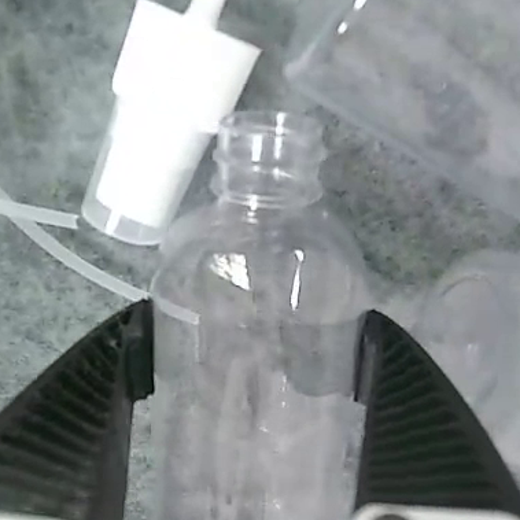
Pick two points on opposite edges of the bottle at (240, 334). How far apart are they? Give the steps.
Real size ≈ 4.0 cm
Endpoints: (155, 334), (357, 334)
Apparent size = 357 − 155 = 202 px
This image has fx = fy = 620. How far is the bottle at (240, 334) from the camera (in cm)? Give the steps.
Depth = focal length × real size / apparent size = 620 × 4.0 / 202 = 12.3 cm
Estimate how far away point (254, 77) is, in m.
0.123
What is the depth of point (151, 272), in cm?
14.0
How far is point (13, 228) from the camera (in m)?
0.135
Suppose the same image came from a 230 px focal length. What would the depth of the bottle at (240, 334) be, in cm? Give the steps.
Depth = focal length × real size / apparent size = 230 × 4.0 / 202 = 4.6 cm
